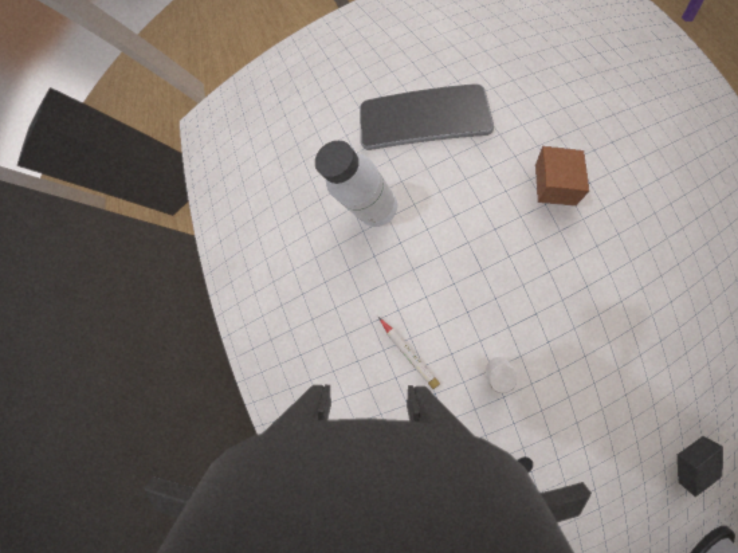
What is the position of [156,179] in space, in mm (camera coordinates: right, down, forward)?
(-934, -439, 1135)

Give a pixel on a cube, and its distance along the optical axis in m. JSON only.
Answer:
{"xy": [561, 176], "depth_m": 0.229}

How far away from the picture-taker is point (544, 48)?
28.1 centimetres

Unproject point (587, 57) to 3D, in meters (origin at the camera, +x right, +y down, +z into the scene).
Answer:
(0.270, -0.280, 0.263)

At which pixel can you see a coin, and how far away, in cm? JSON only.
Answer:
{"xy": [526, 463], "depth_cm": 24.1}

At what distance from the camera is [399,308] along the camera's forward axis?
0.987 feet

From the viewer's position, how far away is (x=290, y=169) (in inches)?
14.18

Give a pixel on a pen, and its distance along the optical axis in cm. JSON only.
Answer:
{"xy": [411, 355], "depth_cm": 28.3}

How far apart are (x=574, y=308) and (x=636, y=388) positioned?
0.364ft

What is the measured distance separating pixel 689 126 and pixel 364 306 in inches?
18.26

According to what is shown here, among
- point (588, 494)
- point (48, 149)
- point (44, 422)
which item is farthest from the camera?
point (48, 149)

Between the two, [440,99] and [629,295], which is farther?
[440,99]

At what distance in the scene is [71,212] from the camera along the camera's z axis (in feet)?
1.467

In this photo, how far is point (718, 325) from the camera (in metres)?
0.188

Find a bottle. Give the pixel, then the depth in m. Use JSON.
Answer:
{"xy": [356, 183], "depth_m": 0.230}

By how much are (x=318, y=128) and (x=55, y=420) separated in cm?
58.3

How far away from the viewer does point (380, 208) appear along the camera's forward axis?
0.277m

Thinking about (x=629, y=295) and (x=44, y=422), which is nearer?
(x=629, y=295)

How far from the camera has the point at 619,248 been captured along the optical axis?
0.240m

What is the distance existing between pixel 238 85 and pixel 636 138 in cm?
55.9

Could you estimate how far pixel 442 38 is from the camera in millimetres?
323

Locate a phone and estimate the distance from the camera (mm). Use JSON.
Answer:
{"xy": [426, 116], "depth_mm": 307}
